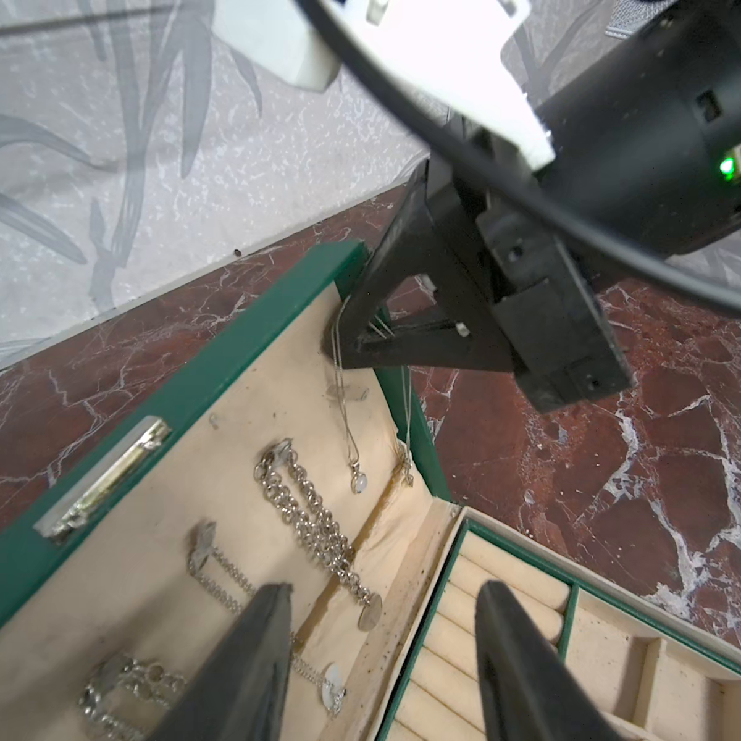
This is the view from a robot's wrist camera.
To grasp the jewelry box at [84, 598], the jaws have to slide left.
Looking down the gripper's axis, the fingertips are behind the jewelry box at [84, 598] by 1.0 centimetres.
